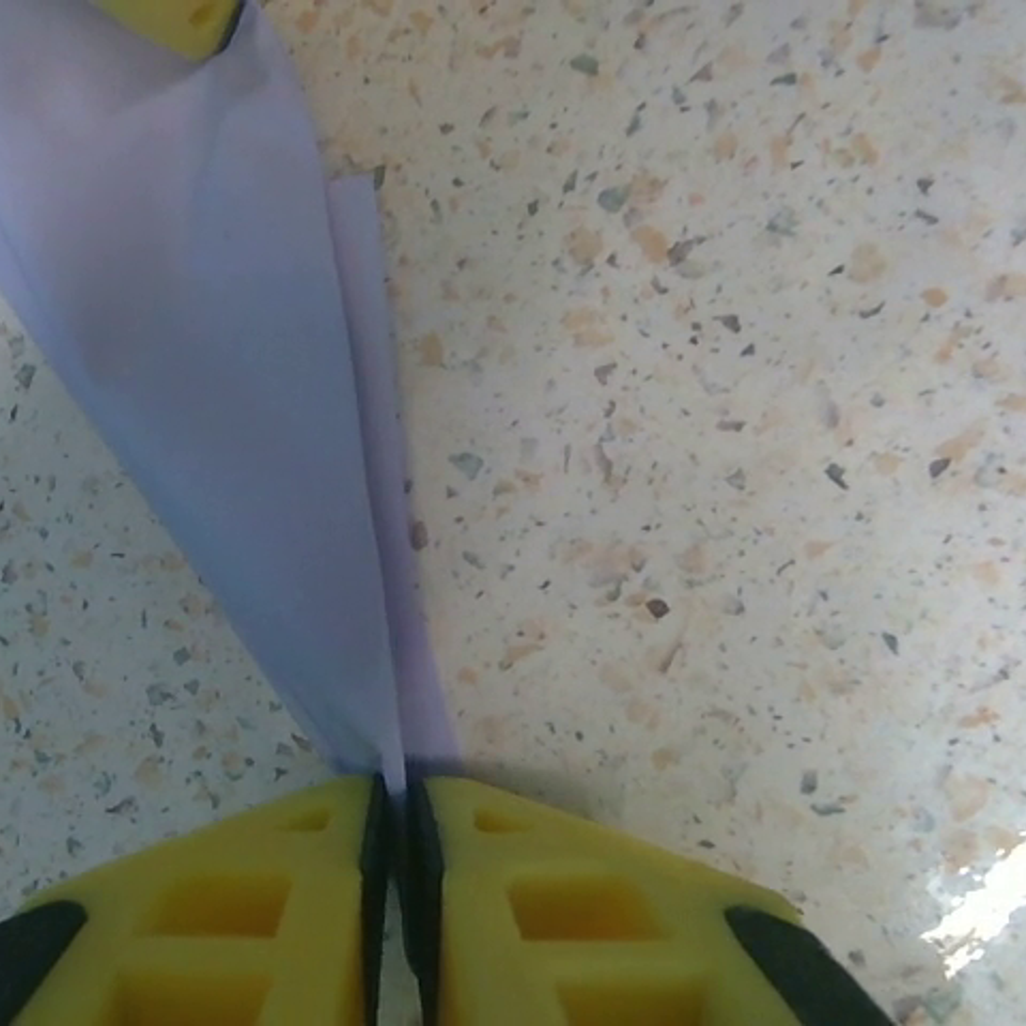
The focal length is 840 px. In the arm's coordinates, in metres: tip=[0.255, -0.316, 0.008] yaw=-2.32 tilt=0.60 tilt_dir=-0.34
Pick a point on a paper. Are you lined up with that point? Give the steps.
Paper: pixel (201, 364)
Where the gripper would land, going straight down: (404, 817)
Gap right in the picture: about -0.026 m
Gap up in the picture: about 0.053 m
Picture right, in the arm's axes = (cos(yaw), sin(yaw)) = (cos(-2.32), sin(-2.32)) = (-0.681, -0.732)
Picture up, in the arm's axes = (-sin(yaw), cos(yaw)) = (0.732, -0.681)
Move = gap right * picture right + gap up * picture up = -0.026 * (-0.681, -0.732) + 0.053 * (0.732, -0.681) = (0.057, -0.017) m
Target = tip + move = (0.255, -0.316) + (0.057, -0.017) = (0.312, -0.333) m
Distance to move = sqrt(0.057^2 + (-0.017)^2) = 0.059 m
Lined up (within 0.02 m)? 0.059 >= 0.02, so no
